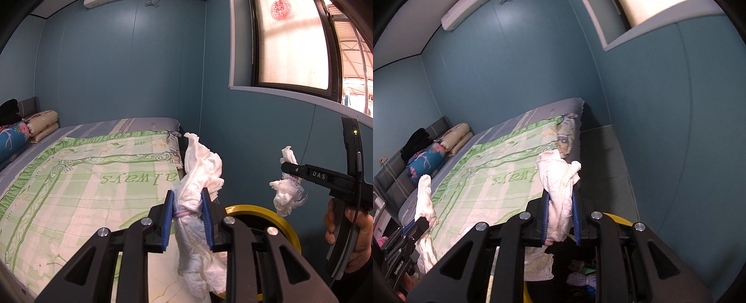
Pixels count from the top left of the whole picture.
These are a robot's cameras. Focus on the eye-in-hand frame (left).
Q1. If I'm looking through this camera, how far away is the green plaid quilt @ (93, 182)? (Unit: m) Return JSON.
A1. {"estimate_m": 0.53}

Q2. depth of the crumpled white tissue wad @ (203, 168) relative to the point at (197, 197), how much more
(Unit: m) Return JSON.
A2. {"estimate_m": 0.02}

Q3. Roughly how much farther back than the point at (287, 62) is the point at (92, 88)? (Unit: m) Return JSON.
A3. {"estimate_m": 0.90}

